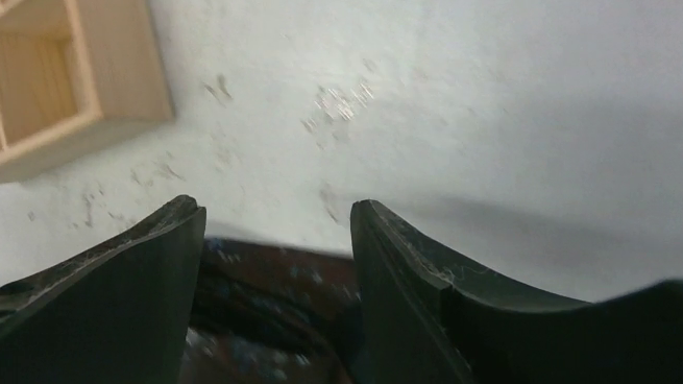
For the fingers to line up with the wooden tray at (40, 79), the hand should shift 5.9 in left.
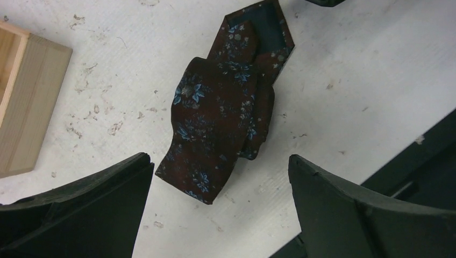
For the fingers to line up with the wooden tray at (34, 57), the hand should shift 7.5 in left.
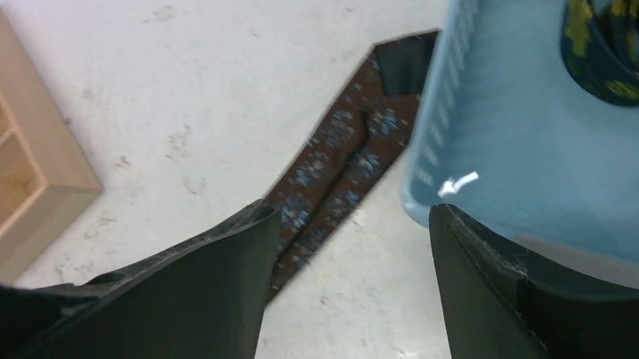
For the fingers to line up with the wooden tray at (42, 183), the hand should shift 10.9 in left.
